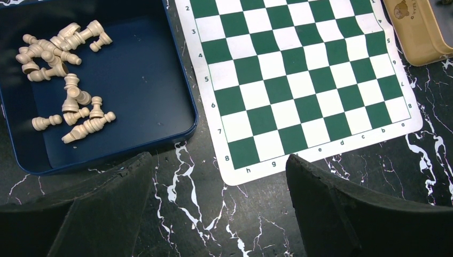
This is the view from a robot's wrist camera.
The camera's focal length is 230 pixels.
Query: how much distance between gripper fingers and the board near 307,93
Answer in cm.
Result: 24.1 centimeters, roughly.
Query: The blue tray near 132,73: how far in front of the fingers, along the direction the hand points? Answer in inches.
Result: 6.8 inches.
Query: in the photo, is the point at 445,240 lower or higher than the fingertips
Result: In the photo, the point at 445,240 appears lower than the fingertips.
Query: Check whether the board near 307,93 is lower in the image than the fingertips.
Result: No.
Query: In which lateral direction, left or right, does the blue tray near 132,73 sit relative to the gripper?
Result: It's left for the blue tray near 132,73.
